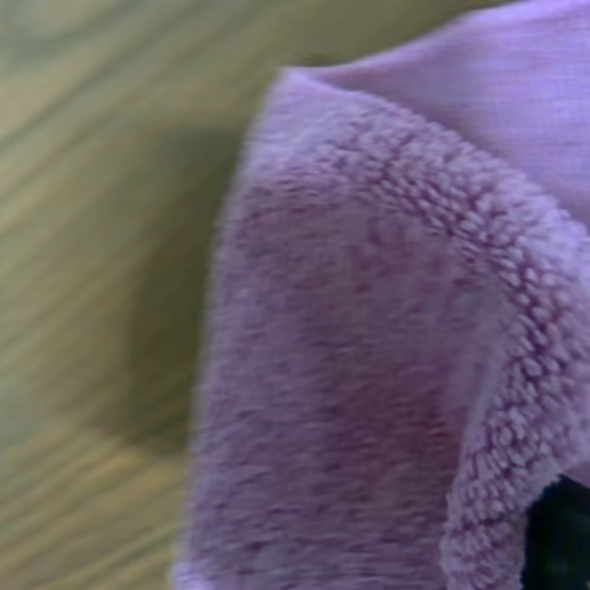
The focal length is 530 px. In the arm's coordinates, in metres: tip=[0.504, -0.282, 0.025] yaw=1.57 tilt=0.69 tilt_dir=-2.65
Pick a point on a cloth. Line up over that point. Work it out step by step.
Cloth: pixel (358, 407)
Spot straight below the gripper: (273, 464)
Offset right in the image: about 0.018 m
Offset up in the image: about 0.013 m
Image right, in the arm's axes = (cos(yaw), sin(yaw)) = (cos(1.57), sin(1.57)) = (0.001, 1.000)
Image up, in the arm's axes = (-sin(yaw), cos(yaw)) = (-1.000, 0.001)
Move = offset right * image right + offset up * image up = 0.018 * (0.001, 1.000) + 0.013 * (-1.000, 0.001) = (-0.013, 0.018) m
Target = tip + move = (0.504, -0.282) + (-0.013, 0.018) = (0.491, -0.264) m
Distance to move = sqrt((-0.013)^2 + 0.018^2) = 0.022 m
Lined up already (within 0.02 m)? 0.022 >= 0.02, so no
